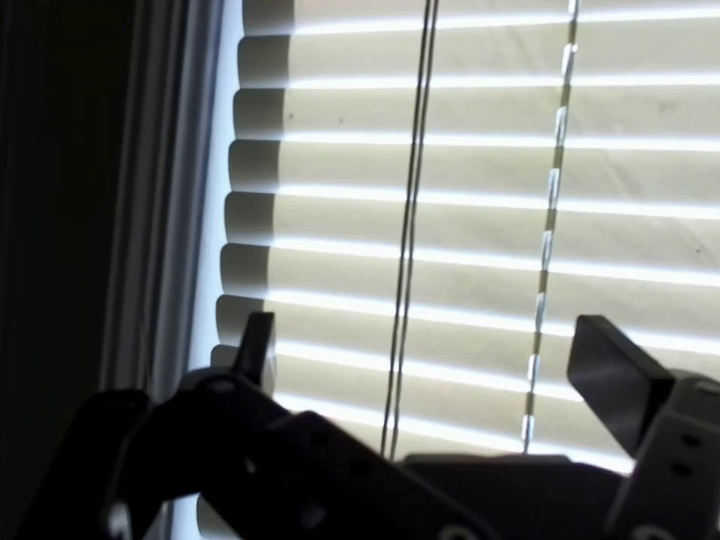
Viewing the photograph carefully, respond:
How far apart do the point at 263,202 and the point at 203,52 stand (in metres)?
0.07

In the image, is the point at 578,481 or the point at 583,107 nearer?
the point at 578,481

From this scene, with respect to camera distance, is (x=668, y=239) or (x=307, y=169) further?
(x=307, y=169)

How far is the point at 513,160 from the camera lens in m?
0.20

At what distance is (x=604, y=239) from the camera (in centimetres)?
19.5

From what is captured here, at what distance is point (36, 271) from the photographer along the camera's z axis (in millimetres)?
221

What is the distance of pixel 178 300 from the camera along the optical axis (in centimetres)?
22.6

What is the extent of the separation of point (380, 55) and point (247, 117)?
0.196 feet

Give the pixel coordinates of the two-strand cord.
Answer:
[408, 216]

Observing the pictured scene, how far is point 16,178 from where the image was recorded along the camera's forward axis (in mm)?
221

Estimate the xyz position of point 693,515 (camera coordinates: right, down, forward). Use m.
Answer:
(0.043, 0.032, 0.075)

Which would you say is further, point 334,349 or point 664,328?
point 334,349

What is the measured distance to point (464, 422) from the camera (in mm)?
209

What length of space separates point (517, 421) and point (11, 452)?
20.8 cm

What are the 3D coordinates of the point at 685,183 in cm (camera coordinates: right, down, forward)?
(10.5, -2.8, 18.8)

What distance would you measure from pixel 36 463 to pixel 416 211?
0.19 m

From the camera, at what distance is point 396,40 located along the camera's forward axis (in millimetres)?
211

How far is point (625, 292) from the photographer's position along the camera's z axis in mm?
193

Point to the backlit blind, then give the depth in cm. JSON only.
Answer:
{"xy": [343, 164], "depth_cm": 21.8}
